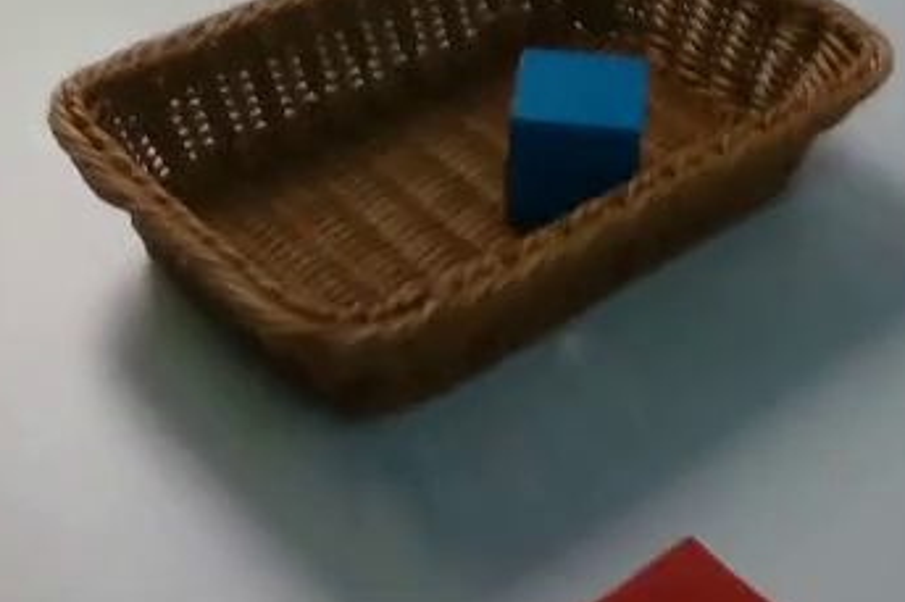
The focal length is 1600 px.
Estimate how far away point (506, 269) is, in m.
0.541
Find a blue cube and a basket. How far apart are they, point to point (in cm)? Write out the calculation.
Blue cube: at (580, 101), depth ~ 61.8 cm
Basket: at (298, 151), depth ~ 67.6 cm
Offset across the image ~ 11.7 cm
Depth offset = 67.6 - 61.8 = 5.8 cm
Distance = sqrt(offset across the image**2 + depth offset**2) = sqrt(11.7**2 + 5.8**2) = 13.1 cm
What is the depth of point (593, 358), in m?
0.611
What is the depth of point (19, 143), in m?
0.688
